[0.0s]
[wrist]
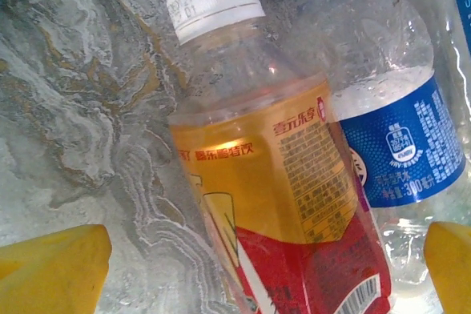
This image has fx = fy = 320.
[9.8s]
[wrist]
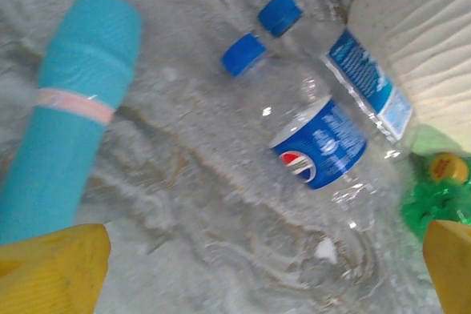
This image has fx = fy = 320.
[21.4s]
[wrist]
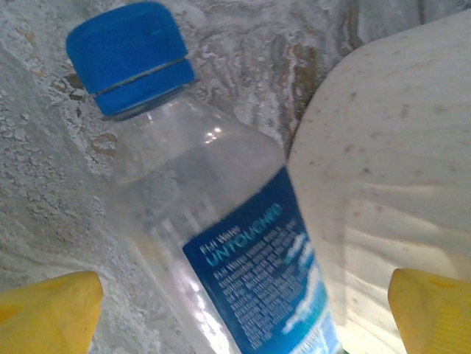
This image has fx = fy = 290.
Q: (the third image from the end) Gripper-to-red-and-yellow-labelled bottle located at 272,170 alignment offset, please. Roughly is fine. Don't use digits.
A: Right by zero centimetres / up by two centimetres
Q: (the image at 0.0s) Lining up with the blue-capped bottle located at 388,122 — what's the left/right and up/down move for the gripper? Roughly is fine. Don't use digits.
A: Right by five centimetres / up by two centimetres
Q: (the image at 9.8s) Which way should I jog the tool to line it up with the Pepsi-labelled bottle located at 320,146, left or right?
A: Right
